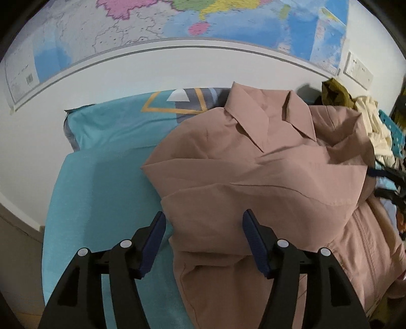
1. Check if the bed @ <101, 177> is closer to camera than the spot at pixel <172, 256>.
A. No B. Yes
A
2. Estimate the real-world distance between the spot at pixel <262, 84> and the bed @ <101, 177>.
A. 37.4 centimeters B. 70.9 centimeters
A
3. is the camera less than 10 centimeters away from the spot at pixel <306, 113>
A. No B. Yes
A
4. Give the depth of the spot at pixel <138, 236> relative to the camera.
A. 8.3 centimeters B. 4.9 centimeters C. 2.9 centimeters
A
